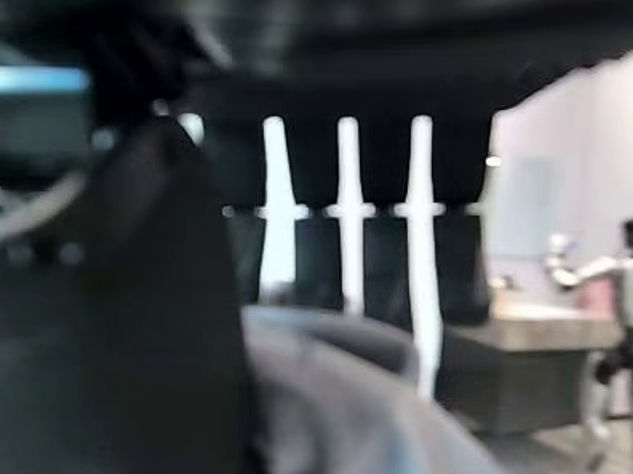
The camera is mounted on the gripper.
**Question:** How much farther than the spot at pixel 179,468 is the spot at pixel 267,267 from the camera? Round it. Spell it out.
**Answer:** Three centimetres

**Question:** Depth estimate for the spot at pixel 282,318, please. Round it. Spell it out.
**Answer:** Ten centimetres

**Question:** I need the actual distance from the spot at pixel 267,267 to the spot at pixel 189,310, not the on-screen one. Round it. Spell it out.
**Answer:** Three centimetres

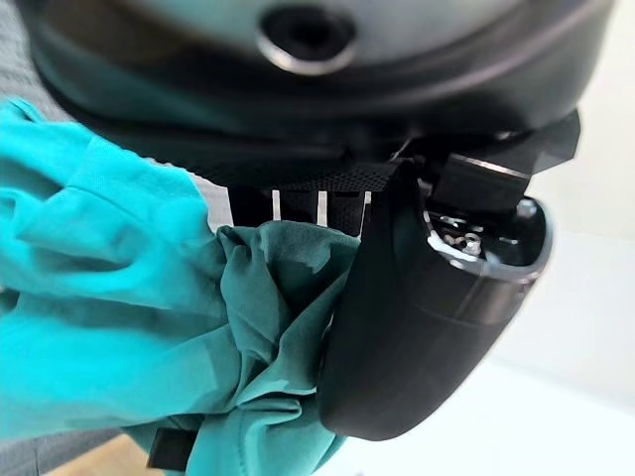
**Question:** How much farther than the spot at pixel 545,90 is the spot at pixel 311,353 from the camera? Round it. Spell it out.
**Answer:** Four centimetres

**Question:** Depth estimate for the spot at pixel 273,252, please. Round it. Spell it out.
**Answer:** Nine centimetres

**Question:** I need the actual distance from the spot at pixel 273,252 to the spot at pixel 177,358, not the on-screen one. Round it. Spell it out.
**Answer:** Four centimetres

